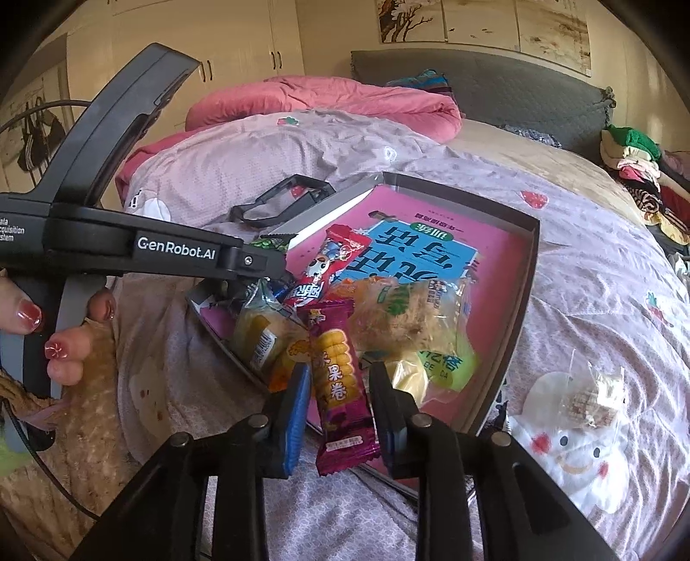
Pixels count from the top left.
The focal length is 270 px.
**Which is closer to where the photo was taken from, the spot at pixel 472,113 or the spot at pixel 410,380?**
spot at pixel 410,380

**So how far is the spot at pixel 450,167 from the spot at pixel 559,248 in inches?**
11

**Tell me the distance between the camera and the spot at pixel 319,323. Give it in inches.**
5

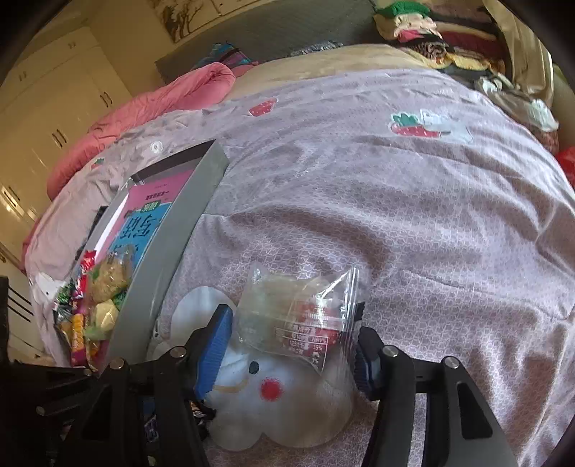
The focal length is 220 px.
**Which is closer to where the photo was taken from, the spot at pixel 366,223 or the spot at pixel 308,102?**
spot at pixel 366,223

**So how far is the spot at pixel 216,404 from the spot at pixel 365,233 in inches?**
5

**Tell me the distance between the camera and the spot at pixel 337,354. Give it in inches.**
3

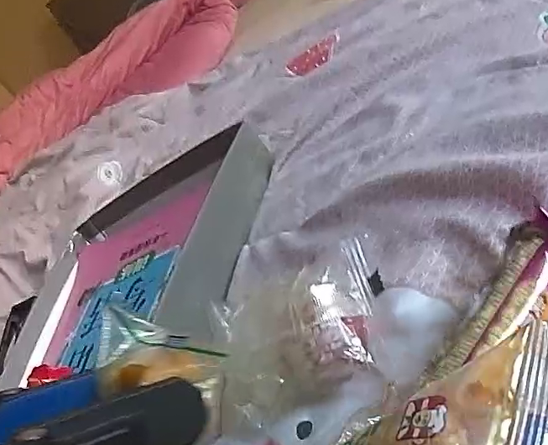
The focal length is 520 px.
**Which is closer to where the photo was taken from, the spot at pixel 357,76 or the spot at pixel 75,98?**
spot at pixel 357,76

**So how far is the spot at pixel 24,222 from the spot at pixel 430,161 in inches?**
22

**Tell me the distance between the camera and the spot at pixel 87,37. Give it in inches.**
92

